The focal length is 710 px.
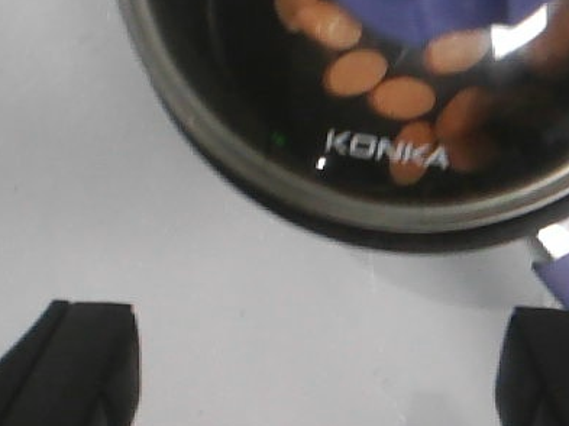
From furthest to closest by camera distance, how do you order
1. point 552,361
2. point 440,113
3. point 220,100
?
point 440,113 → point 220,100 → point 552,361

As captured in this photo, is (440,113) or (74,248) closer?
(440,113)

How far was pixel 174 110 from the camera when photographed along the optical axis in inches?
8.13

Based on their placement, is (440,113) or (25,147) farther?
(25,147)

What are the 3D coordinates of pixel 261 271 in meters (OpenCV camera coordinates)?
(-0.010, 0.025, 0.306)

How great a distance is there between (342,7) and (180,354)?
0.201m

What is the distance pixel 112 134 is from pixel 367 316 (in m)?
0.133

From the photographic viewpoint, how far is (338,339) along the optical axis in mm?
307

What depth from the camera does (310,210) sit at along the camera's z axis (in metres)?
0.212

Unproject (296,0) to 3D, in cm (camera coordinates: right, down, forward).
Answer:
(0.5, -8.4, 28.0)

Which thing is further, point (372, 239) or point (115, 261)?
point (115, 261)

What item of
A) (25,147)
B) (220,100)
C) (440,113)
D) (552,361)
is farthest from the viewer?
(25,147)

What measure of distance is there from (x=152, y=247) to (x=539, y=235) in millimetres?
163

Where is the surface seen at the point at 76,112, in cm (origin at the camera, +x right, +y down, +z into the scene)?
(-8.7, -4.2, 30.2)

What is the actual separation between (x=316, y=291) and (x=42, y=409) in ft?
0.736

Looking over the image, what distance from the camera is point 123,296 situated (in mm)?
311

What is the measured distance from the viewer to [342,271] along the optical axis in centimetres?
30.3

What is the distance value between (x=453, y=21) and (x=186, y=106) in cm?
8.5

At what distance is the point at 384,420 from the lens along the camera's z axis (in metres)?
0.310

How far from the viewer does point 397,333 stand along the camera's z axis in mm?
305

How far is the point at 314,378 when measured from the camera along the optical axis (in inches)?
12.23

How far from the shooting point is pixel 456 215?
0.208 m

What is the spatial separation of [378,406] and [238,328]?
0.229ft
